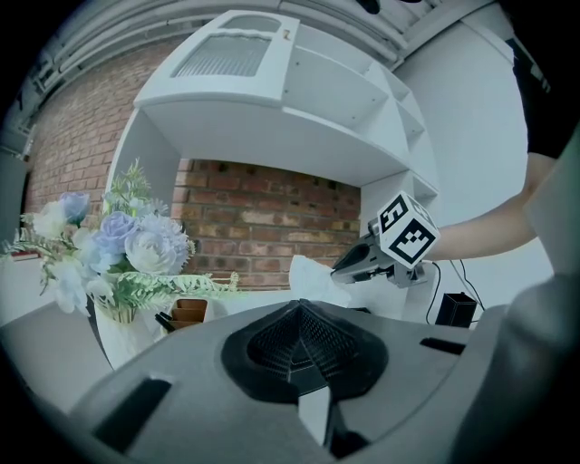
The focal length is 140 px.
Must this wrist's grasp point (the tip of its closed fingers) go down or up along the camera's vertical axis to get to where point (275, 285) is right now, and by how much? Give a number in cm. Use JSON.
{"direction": "down", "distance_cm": 15.1}

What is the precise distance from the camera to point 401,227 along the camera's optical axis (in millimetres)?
142

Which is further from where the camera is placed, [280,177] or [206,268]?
[280,177]

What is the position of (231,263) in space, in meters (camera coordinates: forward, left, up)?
(0.460, 0.217, -0.111)

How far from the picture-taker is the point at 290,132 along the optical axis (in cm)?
26.1

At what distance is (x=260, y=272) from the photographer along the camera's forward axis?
49.0cm

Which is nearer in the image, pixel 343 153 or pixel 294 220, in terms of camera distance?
pixel 343 153

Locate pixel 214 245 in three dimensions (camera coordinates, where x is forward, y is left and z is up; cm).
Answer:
(44.2, 27.3, -4.5)

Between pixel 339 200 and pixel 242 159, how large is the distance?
42.6 cm

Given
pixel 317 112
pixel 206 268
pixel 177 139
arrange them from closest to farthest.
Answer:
1. pixel 177 139
2. pixel 206 268
3. pixel 317 112

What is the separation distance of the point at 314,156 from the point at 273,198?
0.22m

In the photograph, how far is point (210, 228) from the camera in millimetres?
437

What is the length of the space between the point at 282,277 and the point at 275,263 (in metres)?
0.07

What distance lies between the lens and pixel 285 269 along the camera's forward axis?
518mm

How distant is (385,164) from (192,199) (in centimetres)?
63.6

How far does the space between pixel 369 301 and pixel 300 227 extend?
38.8 cm

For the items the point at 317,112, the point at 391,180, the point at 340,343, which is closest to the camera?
the point at 340,343

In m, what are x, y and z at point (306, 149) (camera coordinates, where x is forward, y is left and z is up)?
(0.320, -0.037, 0.215)

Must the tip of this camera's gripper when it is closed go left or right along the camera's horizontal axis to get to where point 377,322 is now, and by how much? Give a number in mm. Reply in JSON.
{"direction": "right", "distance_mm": 43}

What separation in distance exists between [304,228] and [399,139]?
469 mm

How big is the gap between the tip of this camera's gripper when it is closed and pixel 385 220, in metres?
0.16

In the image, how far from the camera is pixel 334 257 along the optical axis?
58.3 centimetres

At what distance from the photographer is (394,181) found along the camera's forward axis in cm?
37.5

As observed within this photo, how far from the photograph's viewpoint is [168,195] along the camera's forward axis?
30.8 cm

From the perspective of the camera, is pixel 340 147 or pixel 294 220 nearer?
pixel 340 147

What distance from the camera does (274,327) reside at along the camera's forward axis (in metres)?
0.07

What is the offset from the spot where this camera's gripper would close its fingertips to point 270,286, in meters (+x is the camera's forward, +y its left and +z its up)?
(0.391, 0.092, -0.157)
